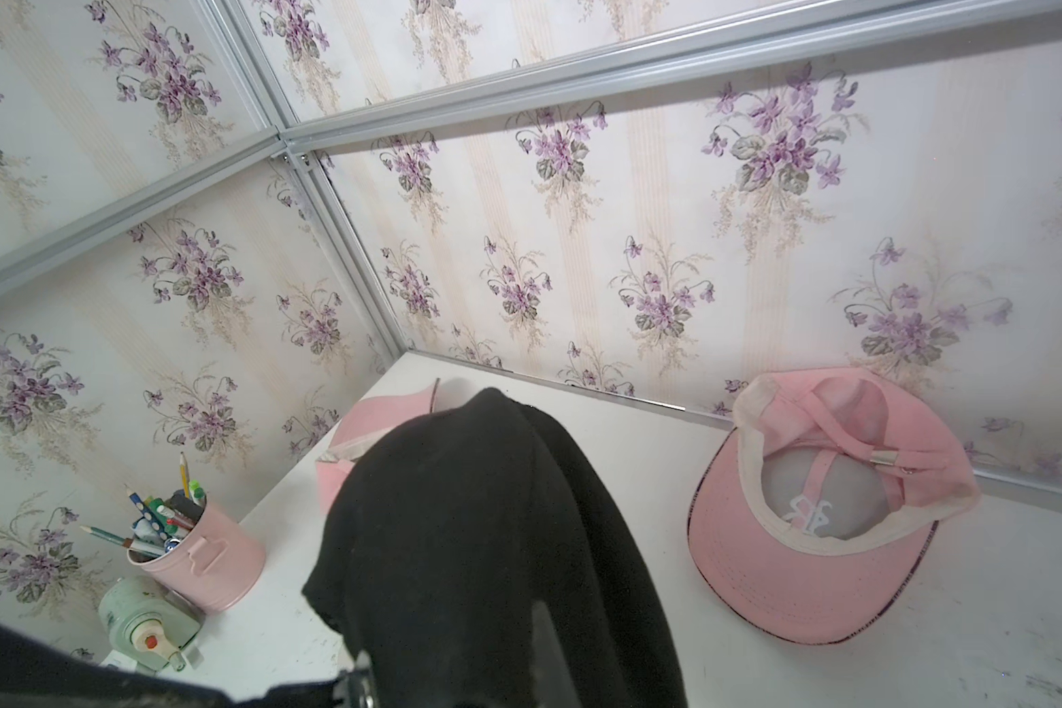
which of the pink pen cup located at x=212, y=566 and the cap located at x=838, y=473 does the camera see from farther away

The pink pen cup, it's more distant.

